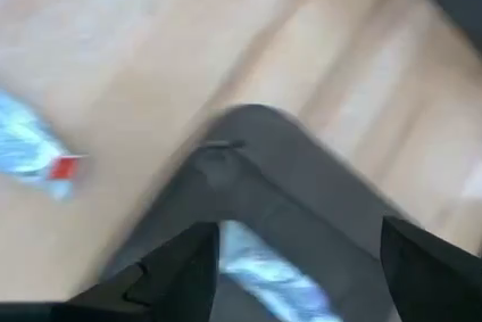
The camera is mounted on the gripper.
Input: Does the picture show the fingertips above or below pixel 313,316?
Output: In the picture, the fingertips are above pixel 313,316.
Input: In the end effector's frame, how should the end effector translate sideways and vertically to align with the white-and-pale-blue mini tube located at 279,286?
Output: Move 0.2 cm left and 8.3 cm down.
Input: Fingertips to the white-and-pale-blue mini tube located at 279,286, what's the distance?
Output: Something like 11.4 cm.
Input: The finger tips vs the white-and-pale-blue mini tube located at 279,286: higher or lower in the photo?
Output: In the photo, the finger tips appear higher than the white-and-pale-blue mini tube located at 279,286.
